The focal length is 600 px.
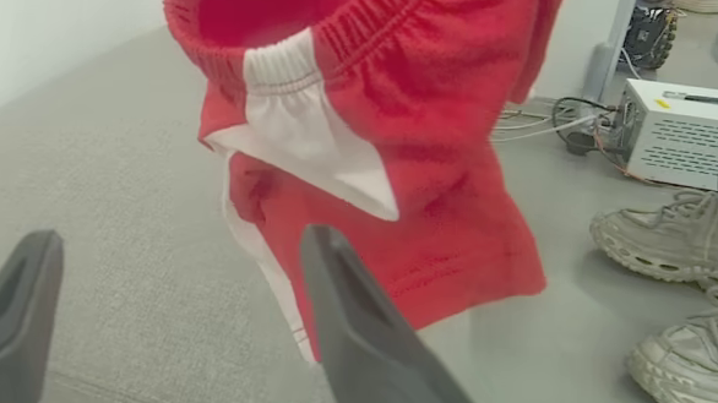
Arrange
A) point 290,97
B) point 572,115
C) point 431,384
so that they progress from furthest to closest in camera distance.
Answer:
point 572,115 > point 290,97 > point 431,384

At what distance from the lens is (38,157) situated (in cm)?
49.8

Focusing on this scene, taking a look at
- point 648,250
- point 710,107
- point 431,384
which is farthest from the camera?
point 710,107

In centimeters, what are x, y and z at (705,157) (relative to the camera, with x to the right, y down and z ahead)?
(67.1, -8.8, 137.6)

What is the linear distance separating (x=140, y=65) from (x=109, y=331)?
0.47m

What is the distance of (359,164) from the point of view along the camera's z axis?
18.2 cm

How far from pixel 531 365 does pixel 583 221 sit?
1.480ft

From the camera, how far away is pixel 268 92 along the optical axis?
175mm

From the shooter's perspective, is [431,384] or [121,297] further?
[121,297]

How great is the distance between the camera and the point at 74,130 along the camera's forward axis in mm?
544

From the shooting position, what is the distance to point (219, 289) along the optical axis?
1.256 feet

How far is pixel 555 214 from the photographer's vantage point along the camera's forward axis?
1277 mm

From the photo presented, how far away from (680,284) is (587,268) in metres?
0.14

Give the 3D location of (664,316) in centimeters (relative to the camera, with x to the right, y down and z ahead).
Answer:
(44.6, 17.2, 102.3)

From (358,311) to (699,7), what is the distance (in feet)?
10.92

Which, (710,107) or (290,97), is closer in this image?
(290,97)

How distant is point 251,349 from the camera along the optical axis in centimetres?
35.2

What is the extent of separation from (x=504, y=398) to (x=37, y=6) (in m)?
0.88

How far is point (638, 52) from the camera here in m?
1.97

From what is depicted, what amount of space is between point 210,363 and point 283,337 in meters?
0.05

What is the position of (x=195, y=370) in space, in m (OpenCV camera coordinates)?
(-0.092, 0.099, 0.338)

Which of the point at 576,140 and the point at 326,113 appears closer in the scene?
the point at 326,113

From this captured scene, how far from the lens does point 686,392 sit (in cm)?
82.2
